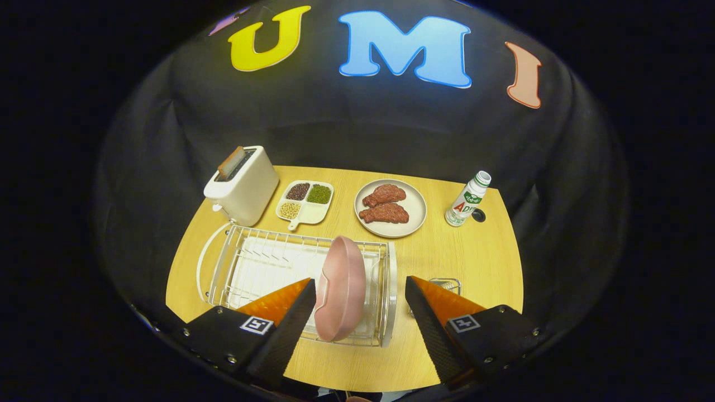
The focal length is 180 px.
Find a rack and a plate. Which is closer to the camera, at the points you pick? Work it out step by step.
Rack: pixel (266, 258), depth ~ 39.9 cm
Plate: pixel (391, 230), depth ~ 46.5 cm
Comparison: 39.9 < 46.5
Closer: rack
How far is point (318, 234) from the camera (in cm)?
46.2
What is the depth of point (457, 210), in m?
0.431
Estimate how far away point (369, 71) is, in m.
0.335
